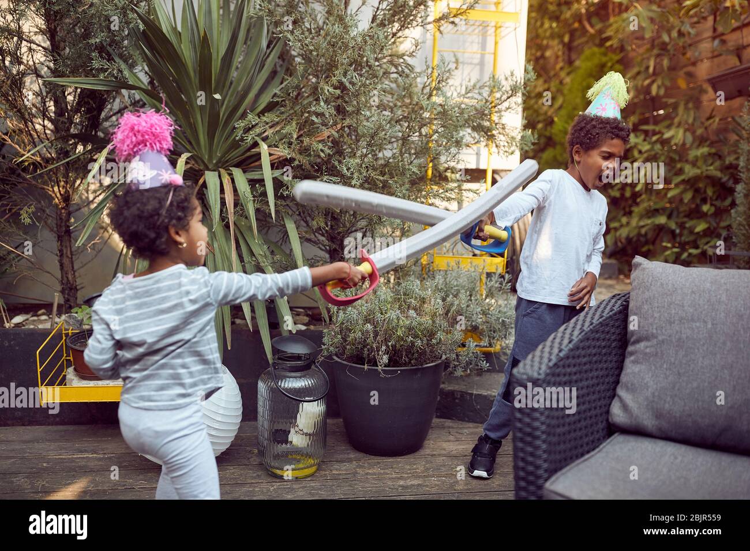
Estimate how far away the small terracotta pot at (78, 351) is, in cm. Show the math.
Endpoints: (78, 331), (86, 380)
True size: about 21.4 cm
Apparent size = sqrt((86 - 78)^2 + (380 - 331)^2) = 50 px
Focal length: about 600 px
Distance from the camera = focal length * true size / apparent size = 600 * 21.4 / 50 = 256.8 cm
